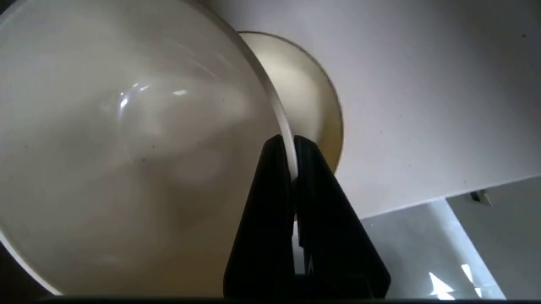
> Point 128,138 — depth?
0.184 metres
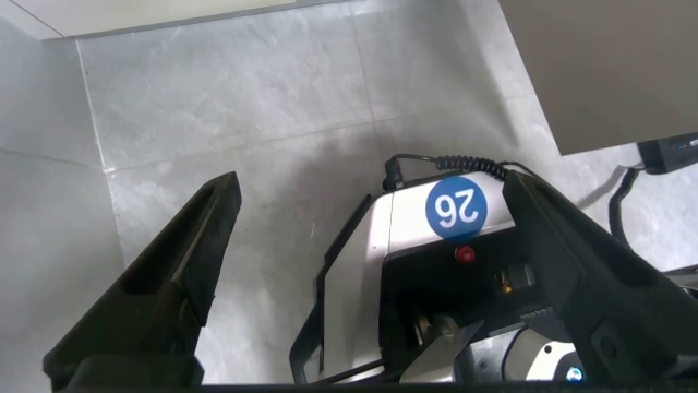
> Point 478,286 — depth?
0.543 metres
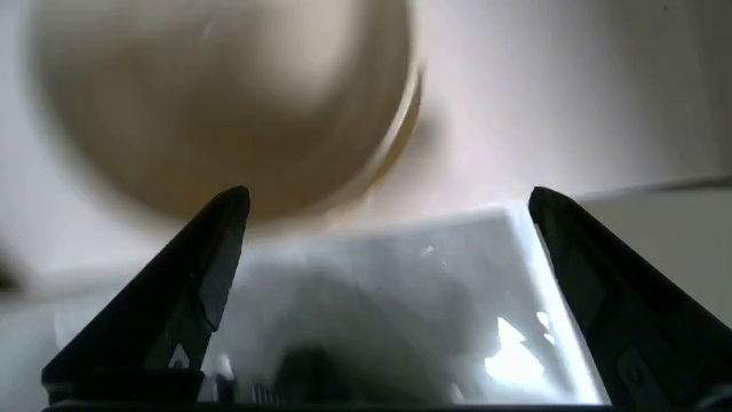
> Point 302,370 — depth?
0.639 metres
